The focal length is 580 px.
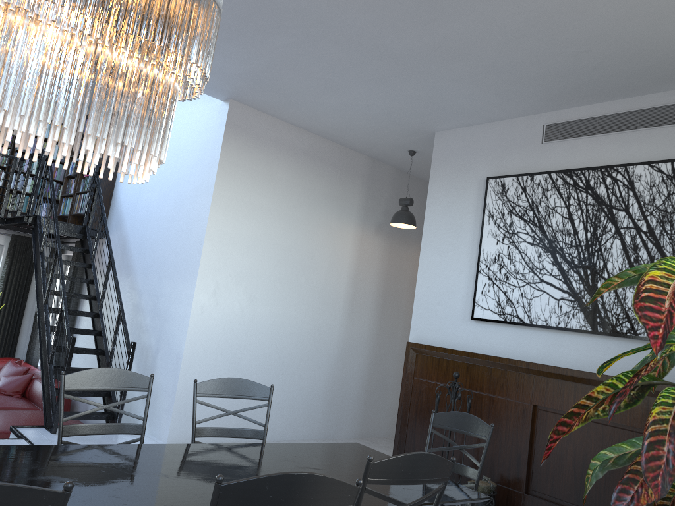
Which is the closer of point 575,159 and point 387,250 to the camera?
point 575,159

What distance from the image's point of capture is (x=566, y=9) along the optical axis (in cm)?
345

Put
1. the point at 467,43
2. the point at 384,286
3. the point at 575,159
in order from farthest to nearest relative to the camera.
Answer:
the point at 384,286, the point at 575,159, the point at 467,43

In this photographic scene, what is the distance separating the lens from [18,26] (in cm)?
167

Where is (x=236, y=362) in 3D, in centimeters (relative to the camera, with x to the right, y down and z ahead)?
(-100, 131, 578)

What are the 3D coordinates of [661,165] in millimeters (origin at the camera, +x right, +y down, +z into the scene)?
(2303, -454, 4152)

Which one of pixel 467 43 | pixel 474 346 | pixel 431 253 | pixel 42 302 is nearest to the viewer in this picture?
pixel 467 43

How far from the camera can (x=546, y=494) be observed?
4303 mm

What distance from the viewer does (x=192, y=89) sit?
2181 millimetres

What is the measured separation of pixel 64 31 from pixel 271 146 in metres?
4.35

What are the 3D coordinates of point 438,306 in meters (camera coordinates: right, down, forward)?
(0.93, 0.70, 5.38)

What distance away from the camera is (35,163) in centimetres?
860

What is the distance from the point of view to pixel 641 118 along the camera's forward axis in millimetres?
4545

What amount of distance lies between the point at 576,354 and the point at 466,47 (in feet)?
7.84

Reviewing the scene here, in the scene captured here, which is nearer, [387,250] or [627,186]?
[627,186]

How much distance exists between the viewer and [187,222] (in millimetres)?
5894

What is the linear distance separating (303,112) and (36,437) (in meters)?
3.75

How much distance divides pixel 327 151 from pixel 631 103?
3.20 metres

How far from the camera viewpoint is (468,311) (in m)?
5.12

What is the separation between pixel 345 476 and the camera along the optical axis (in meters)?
2.39

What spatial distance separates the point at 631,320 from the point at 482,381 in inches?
51.2

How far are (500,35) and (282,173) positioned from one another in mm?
2950

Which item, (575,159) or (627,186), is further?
(575,159)
